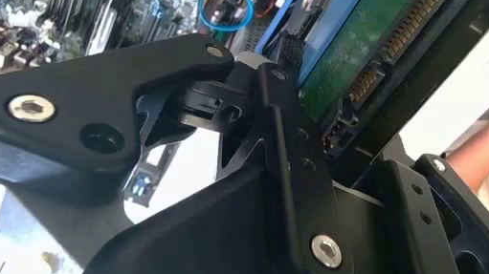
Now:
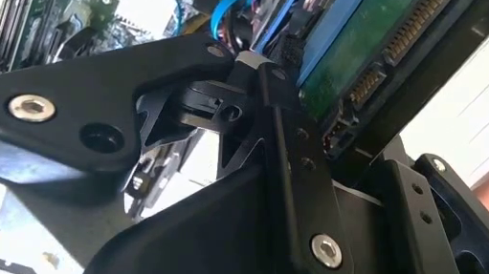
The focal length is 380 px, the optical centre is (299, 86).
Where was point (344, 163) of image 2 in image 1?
moved
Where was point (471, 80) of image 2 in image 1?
hidden
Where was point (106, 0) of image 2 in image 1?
out of view
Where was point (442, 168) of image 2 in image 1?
on the gripper
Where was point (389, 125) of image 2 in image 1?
on the gripper
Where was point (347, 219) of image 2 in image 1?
on the gripper
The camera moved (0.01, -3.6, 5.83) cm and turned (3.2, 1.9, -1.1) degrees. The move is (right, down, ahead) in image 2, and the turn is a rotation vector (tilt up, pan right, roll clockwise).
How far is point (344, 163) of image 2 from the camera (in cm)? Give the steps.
In image 1: it moved, so can't triangulate
Estimated depth ≈ 11.1 cm
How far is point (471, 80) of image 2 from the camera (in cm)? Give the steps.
In image 1: hidden, so can't triangulate
Estimated depth ≈ 41.7 cm
